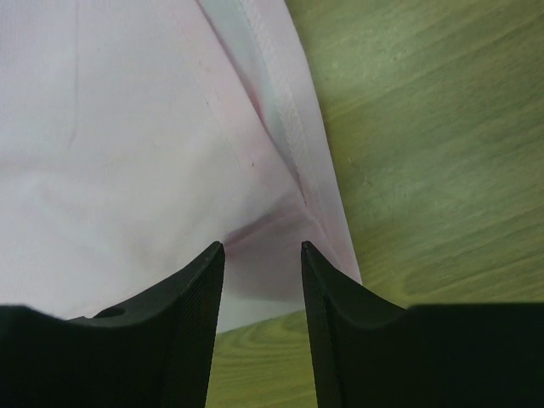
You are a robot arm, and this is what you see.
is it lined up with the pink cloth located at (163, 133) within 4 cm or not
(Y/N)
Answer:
N
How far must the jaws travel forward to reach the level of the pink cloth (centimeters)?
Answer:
about 4.7 cm
